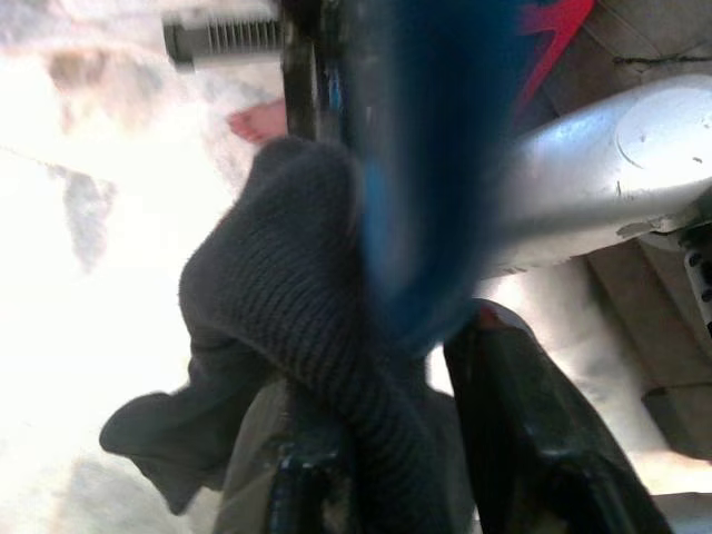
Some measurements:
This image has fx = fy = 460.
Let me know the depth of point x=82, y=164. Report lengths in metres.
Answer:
It's 0.796 m away.
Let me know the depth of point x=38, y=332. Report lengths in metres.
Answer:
It's 0.696 m away.
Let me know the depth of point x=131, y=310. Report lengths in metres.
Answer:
It's 0.735 m away.
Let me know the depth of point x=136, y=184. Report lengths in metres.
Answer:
It's 0.806 m away.
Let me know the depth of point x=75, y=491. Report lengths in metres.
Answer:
It's 0.640 m away.
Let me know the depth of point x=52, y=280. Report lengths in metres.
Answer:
It's 0.723 m away.
